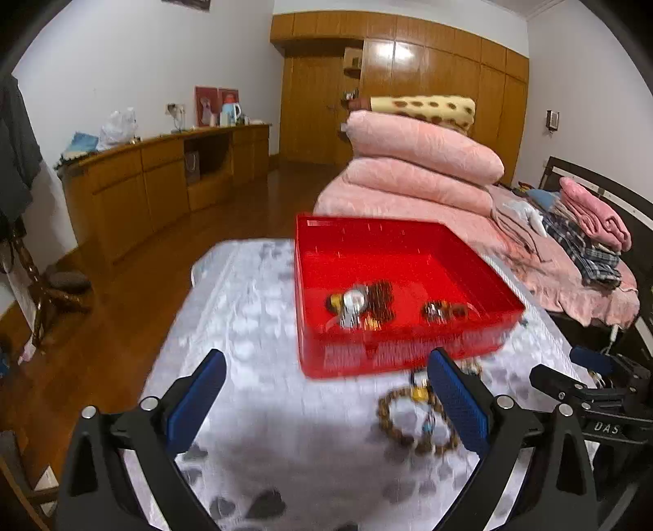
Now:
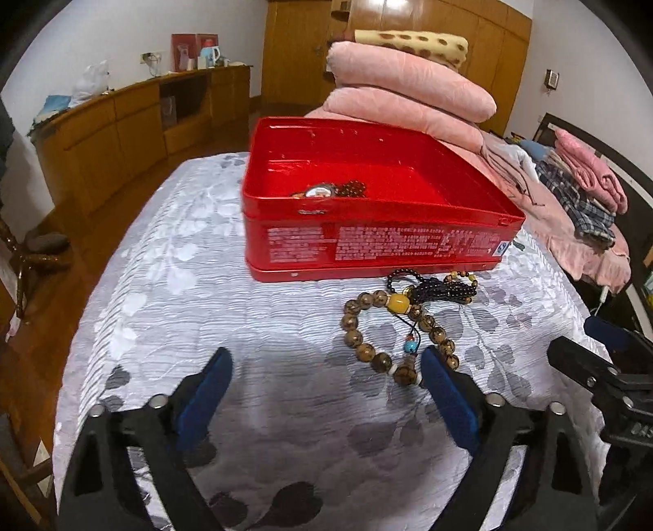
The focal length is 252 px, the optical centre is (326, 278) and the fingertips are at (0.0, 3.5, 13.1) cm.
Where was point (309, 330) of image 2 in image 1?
[352, 418]
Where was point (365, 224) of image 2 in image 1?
[396, 340]
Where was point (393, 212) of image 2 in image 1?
[417, 332]
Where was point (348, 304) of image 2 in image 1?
[381, 400]
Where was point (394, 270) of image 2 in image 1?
[416, 366]
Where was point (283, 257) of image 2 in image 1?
[332, 365]
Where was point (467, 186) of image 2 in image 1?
[478, 277]
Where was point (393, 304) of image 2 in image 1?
[415, 396]
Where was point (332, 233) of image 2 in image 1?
[372, 348]
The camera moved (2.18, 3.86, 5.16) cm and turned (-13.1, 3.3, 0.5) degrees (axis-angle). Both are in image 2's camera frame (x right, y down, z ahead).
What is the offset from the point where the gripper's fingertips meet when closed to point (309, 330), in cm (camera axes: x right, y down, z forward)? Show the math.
In image 1: (352, 418)
Lens distortion: too large to triangulate
Estimated depth ≈ 15.7 cm
Right of the camera = (x - centre x) × depth / focal length = (309 - 326) × 15.7 / 252 = -1.1 cm
Down from the camera = (y - centre y) × depth / focal length = (330 - 278) × 15.7 / 252 = 3.2 cm
From the fingertips = (right, down, depth) - fingertips = (-1.1, 3.2, 15.7) - (0.0, 3.5, 13.1) = (-1.1, -0.3, 2.6) cm
Would closing now pinch that exact spot? no
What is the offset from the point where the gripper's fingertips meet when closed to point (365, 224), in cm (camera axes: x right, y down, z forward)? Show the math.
In image 1: (396, 340)
Lens distortion: too large to triangulate
Estimated depth ≈ 15.3 cm
Right of the camera ≈ 2.5 cm
Down from the camera ≈ -3.4 cm
From the fingertips = (right, down, depth) - fingertips = (2.5, -3.4, 15.3) - (0.0, 3.5, 13.1) = (2.5, -6.9, 2.2) cm
Would closing now pinch that exact spot? no
